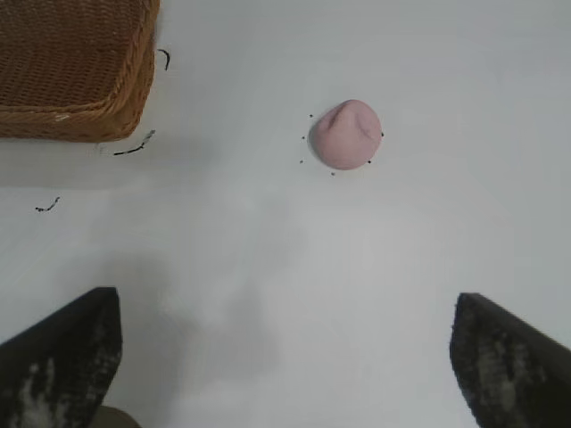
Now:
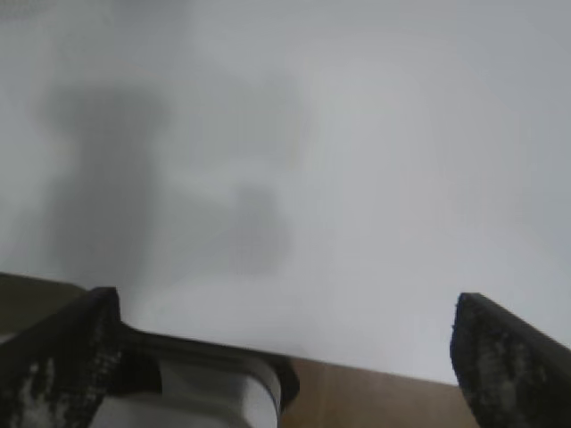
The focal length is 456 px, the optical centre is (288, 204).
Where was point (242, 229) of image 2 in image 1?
[274, 365]
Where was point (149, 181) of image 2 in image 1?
[197, 321]
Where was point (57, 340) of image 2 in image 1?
on the gripper
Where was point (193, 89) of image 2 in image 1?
[238, 247]
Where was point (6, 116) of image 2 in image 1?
[89, 268]
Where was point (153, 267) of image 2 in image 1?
[195, 399]
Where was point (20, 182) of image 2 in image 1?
hidden
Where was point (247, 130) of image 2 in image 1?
[281, 279]
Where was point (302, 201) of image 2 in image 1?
[326, 340]
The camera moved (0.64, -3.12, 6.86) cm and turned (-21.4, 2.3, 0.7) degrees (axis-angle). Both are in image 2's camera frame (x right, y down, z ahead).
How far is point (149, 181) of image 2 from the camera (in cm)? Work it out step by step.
Match in image 1: (197, 321)
Lens distortion: small
Corrected for the turn = (197, 321) rotated by (21.4, -2.3, -0.7) degrees = (180, 149)
Disparity in y = 149 - 181 = -32 px
Pixels from centre = 149 - 204 = -55 px
Depth = (focal length * move down - pixels from centre * move ahead) / disparity = (456 * (-3.12) - (-55) * 6.86) / (-32) = (-1422.72 - (-377.3)) / (-32) = -1045.42 / (-32) = 32.7 cm
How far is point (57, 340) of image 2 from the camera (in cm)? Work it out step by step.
Match in image 1: it moves with the camera, so can't triangulate
Depth by eye: about 9.0 cm
